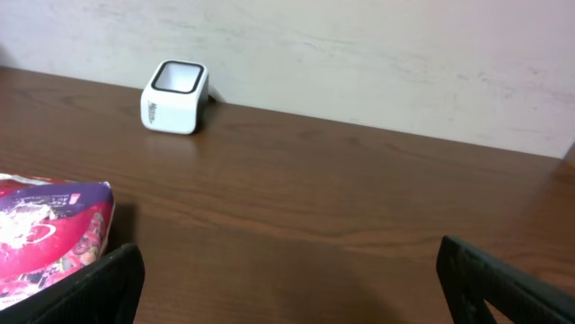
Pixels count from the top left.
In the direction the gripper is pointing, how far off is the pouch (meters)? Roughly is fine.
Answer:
around 0.10 meters
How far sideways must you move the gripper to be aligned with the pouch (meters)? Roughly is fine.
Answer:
left: 0.17 meters
